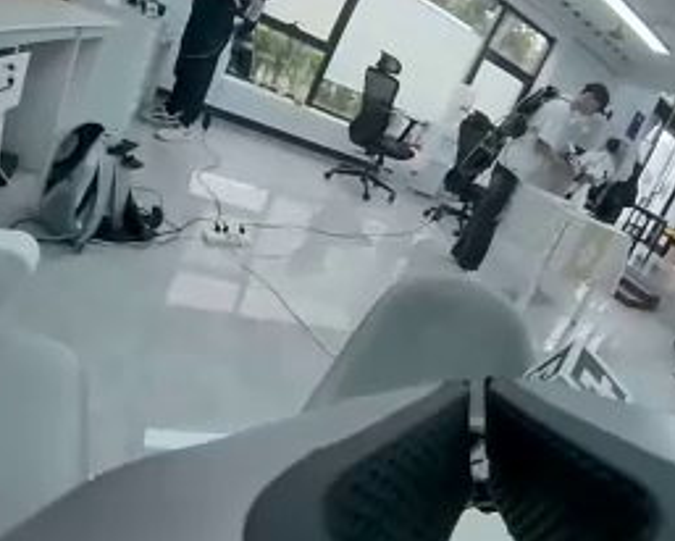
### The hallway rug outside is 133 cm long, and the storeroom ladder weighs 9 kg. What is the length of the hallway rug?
The hallway rug is 133 cm long.

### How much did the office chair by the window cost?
I can't tell from the image.

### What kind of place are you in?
I'm in a bright indoor room that looks like an office or lab, with a shiny pale floor.

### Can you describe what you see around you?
The view is tilted, with dark gripper-like parts close up at the bottom and a rounded grey chair back just beyond them. Across the pale floor there are cables running to a power strip, a grey and black bag-like object, and black office chairs near the windows. A person in a white top and dark trousers stands on the right, and another person in dark trousers is partly visible at the upper left.

### Could you estimate how far the point at (x=416, y=324) is from the camera? Give it in m. Round it. Format: JSON
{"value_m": 0.5}

